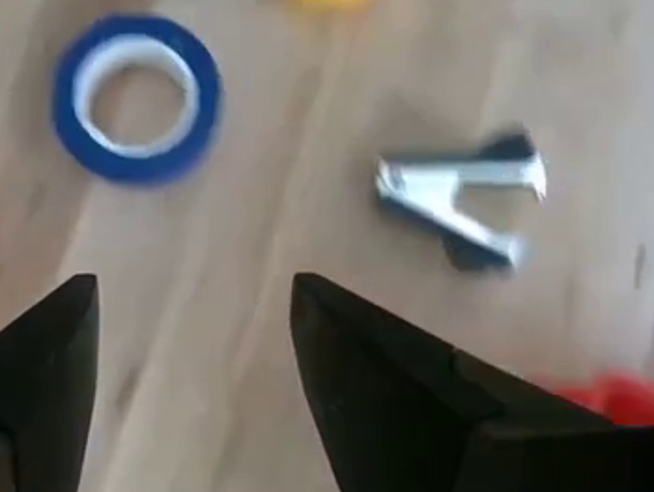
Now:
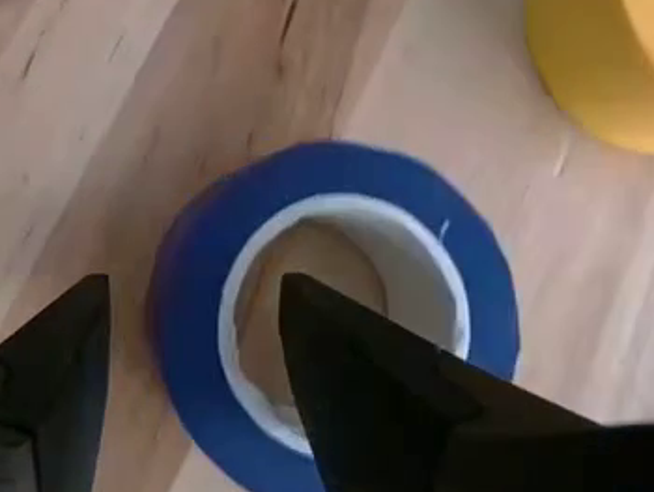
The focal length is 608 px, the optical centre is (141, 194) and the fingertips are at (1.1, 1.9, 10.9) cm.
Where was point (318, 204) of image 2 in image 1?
[118, 43]
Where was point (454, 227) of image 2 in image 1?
[188, 51]
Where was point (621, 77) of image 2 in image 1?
out of view
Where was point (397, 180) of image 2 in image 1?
[155, 29]
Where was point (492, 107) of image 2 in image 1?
out of view
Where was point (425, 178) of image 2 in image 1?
[169, 27]
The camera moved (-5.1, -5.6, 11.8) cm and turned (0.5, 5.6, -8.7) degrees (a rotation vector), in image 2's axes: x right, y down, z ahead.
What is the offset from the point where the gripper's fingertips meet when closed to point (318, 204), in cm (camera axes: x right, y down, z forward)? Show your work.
Match in image 1: (118, 43)
Lens distortion: small
Without the rotation = (118, 43) rotated by (-0.5, -5.6, 8.7) degrees = (81, 41)
Shift in x = 81 - 318 = -237 px
Pixels from centre = 81 - 141 = -60 px
Depth = (focal length * move right - pixels from centre * move ahead) / shift = (608 * (-5.1) - (-60) * 11.8) / (-237) = (-3100.8 - (-708)) / (-237) = -2392.8 / (-237) = 10.1 cm
Right of the camera = (x - centre x) * depth / focal length = (318 - 141) * 10.1 / 608 = 2.9 cm
Down from the camera = (y - centre y) * depth / focal length = (204 - 194) * 10.1 / 608 = 0.2 cm
From the fingertips = (right, down, depth) - fingertips = (2.9, 0.2, 10.1) - (1.1, 1.9, 10.9) = (1.8, -1.7, -0.8) cm
Between the fingers? no
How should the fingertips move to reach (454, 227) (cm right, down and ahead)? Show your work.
Match in image 1: (188, 51)
Lens distortion: small
Without the rotation = (188, 51) rotated by (-0.5, -5.6, 8.7) degrees = (149, 61)
Shift in x = 149 - 454 = -305 px
Pixels from centre = 149 - 141 = 8 px
Depth = (focal length * move right - pixels from centre * move ahead) / shift = (608 * (-5.1) - 8 * 11.8) / (-305) = (-3100.8 - 94.4) / (-305) = -3195.2 / (-305) = 10.5 cm
Right of the camera = (x - centre x) * depth / focal length = (454 - 141) * 10.5 / 608 = 5.4 cm
Down from the camera = (y - centre y) * depth / focal length = (227 - 194) * 10.5 / 608 = 0.6 cm
From the fingertips = (right, down, depth) - fingertips = (5.4, 0.6, 10.5) - (1.1, 1.9, 10.9) = (4.3, -1.3, -0.4) cm
Between the fingers? maybe
